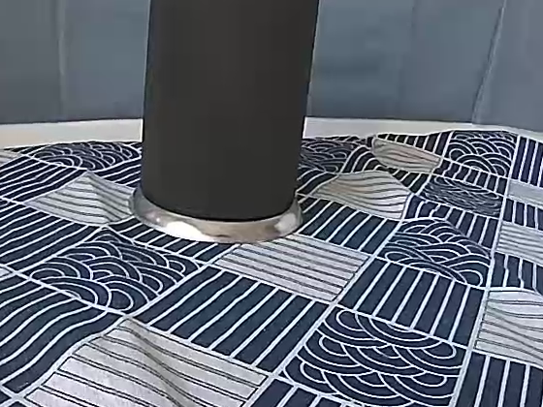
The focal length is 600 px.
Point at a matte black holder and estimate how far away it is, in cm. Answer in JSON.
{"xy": [232, 40], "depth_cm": 32.5}
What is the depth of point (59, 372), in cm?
24.1
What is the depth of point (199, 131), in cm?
35.2
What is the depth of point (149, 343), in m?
0.266
